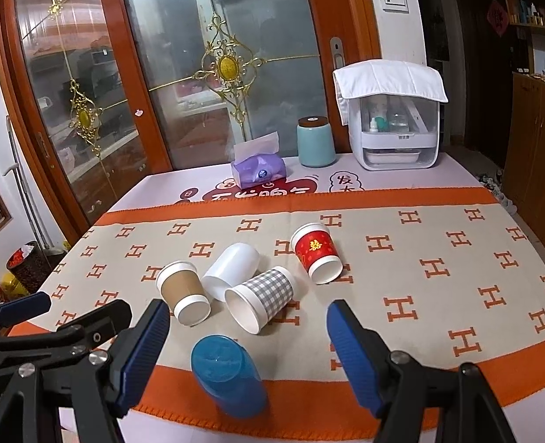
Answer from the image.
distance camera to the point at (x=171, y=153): 946 mm
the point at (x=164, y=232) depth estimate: 598 mm
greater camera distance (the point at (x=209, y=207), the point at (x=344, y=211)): the point at (x=209, y=207)
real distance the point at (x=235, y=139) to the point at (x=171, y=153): 257 mm
